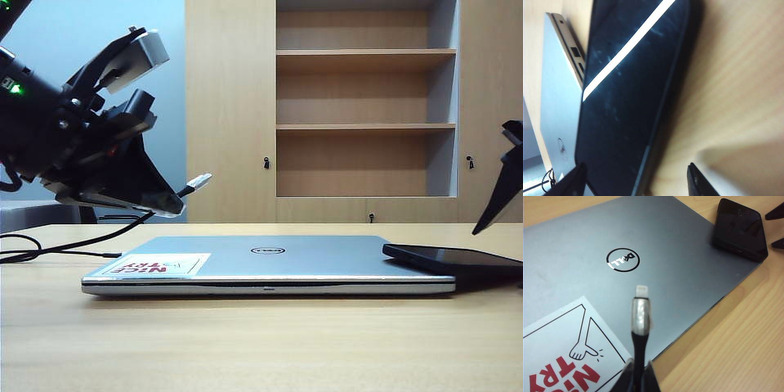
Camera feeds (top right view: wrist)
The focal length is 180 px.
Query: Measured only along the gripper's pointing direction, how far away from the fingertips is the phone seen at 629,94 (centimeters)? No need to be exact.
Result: 4 centimeters in the pointing direction.
